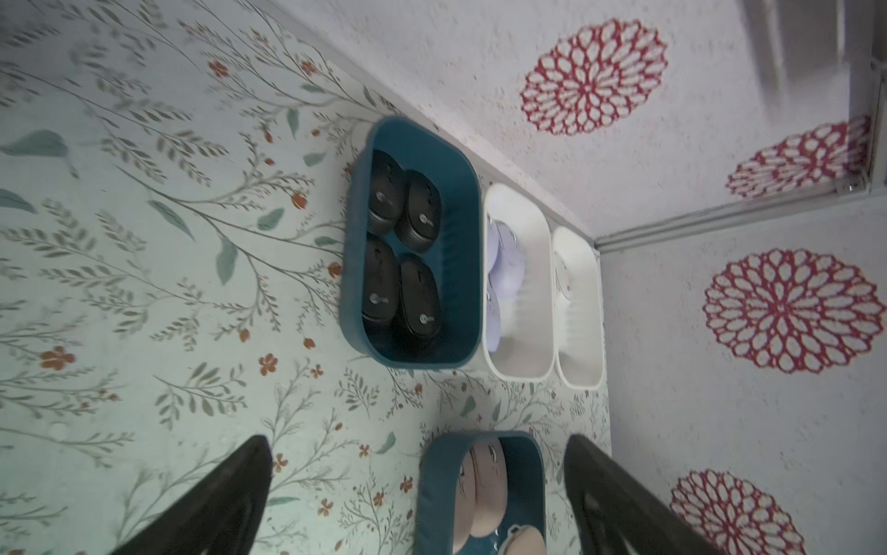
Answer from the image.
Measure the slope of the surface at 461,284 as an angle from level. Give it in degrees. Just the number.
73
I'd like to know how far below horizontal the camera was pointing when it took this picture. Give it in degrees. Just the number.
47
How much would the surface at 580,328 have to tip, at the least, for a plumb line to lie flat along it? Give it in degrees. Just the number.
30
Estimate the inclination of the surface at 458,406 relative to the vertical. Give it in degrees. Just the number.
90
